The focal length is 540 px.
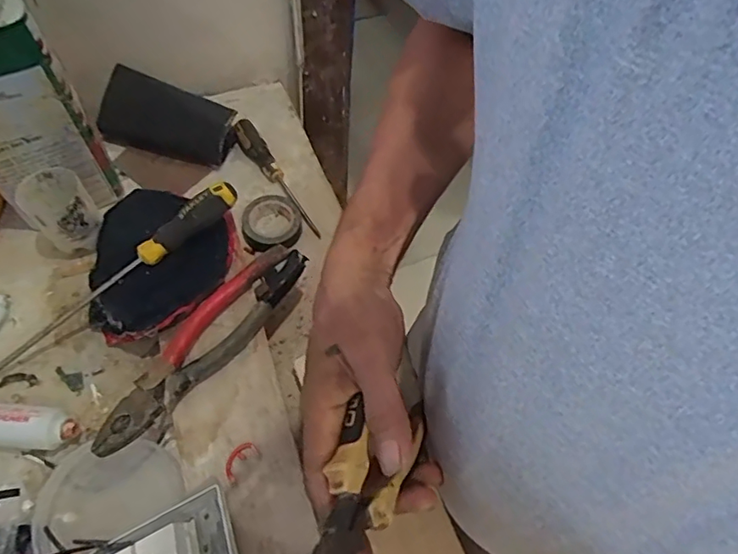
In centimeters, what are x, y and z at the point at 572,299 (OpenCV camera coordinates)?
(8.6, 0.9, 22.9)

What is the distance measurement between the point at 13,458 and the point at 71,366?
8.9 cm

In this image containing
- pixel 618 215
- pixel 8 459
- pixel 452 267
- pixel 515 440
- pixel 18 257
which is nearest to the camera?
pixel 618 215

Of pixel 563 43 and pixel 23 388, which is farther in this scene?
pixel 23 388

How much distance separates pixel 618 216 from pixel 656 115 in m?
0.038

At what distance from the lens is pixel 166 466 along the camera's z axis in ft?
1.544

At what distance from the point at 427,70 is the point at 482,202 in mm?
173

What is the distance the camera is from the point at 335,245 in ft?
1.206

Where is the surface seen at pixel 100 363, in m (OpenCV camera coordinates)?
(-0.260, 0.084, 0.525)

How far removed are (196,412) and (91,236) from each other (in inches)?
9.27

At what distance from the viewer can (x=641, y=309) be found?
20.5cm

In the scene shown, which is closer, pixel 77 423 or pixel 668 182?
pixel 668 182

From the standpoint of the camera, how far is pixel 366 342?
326 millimetres

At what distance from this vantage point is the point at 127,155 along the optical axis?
0.642 meters

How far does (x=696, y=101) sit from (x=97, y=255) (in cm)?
54.9

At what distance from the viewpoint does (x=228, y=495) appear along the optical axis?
16.62 inches

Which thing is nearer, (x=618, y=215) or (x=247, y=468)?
(x=618, y=215)

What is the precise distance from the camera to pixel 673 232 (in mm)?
188

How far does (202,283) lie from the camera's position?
0.505 m

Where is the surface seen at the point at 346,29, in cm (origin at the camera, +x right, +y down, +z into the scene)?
(-3.2, -35.3, 76.3)

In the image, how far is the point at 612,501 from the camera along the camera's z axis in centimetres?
24.7

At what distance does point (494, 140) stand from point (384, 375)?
14.6 cm

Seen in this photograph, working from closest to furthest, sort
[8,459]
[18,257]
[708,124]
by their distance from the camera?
[708,124] → [8,459] → [18,257]
